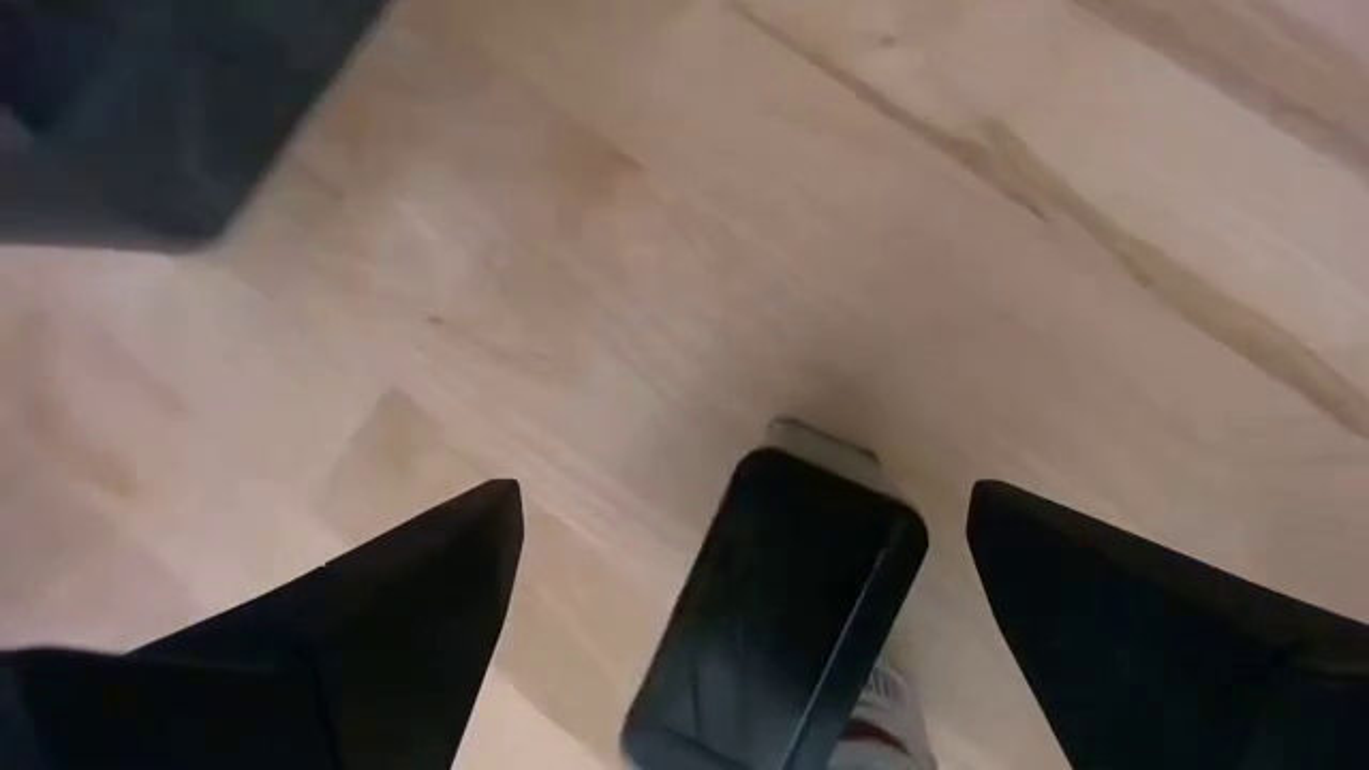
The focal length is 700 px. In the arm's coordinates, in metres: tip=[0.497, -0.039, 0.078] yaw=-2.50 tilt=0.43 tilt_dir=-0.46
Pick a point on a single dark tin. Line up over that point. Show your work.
Single dark tin: pixel (781, 610)
Spot straight below the gripper: (754, 512)
Offset right in the image ≈ 0.004 m
Offset up in the image ≈ -0.014 m
Image right, in the arm's axes = (cos(yaw), sin(yaw)) = (cos(-2.50), sin(-2.50)) = (-0.801, -0.598)
Image up, in the arm's axes = (-sin(yaw), cos(yaw)) = (0.598, -0.801)
Move = offset right × image right + offset up × image up = 0.004 × (-0.801, -0.598) + (-0.014) × (0.598, -0.801) = (-0.012, 0.009) m
Target = tip + move = (0.497, -0.039) + (-0.012, 0.009) = (0.485, -0.030) m
Distance to move = √((-0.012)² + 0.009²) = 0.015 m
Lined up before the move (within 0.02 m)? 0.015 < 0.02, so yes
